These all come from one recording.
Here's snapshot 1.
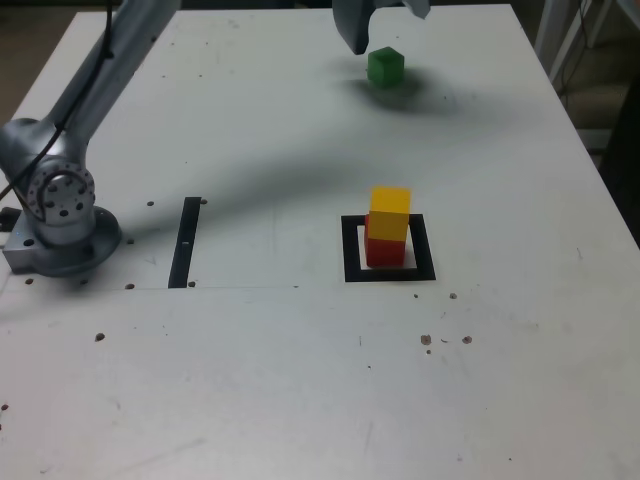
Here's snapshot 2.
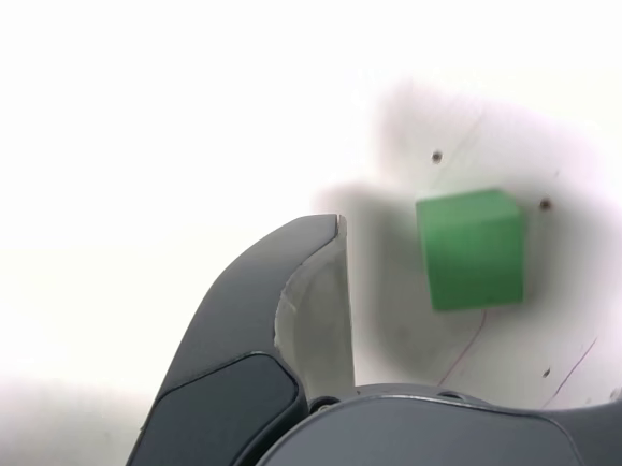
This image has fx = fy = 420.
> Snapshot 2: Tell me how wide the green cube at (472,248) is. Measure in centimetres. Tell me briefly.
Close to 4.2 cm.
